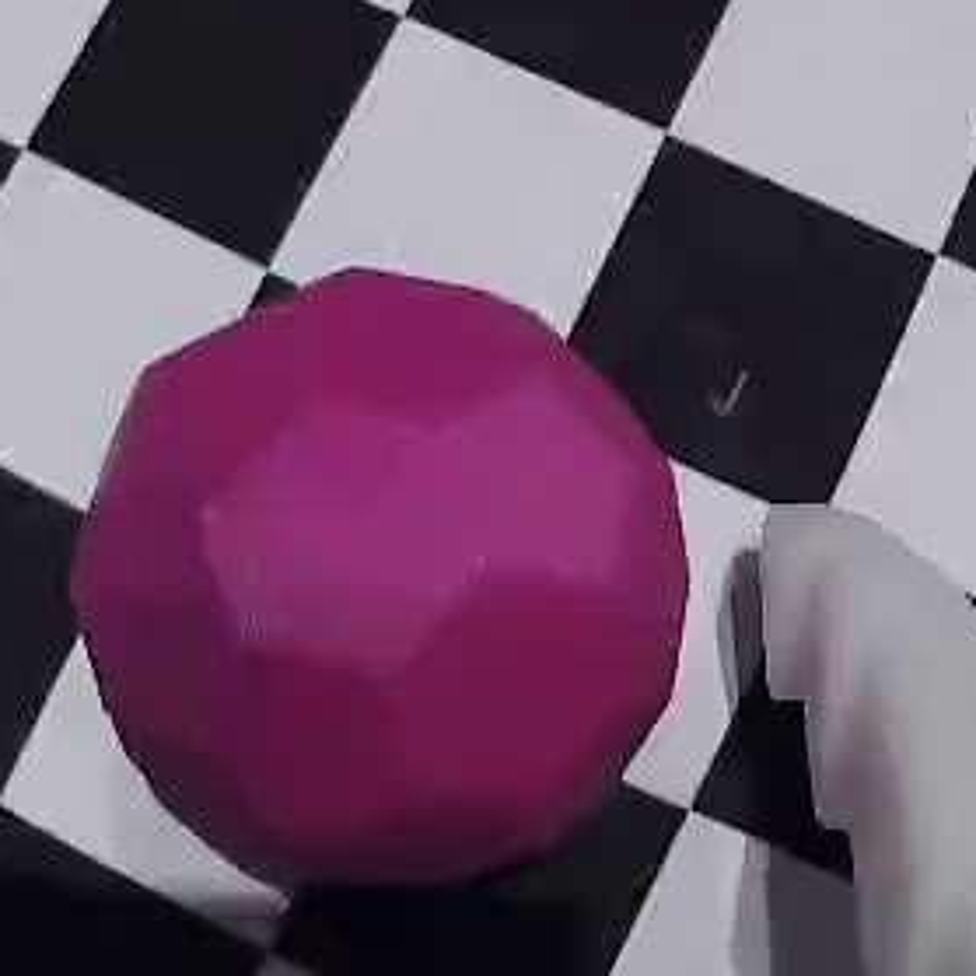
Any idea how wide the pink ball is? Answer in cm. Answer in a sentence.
The physical width of the pink ball comes out to 3.2 centimetres.
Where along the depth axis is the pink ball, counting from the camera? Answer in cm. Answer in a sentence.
The distance between the lens and the pink ball is 9.0 centimetres.
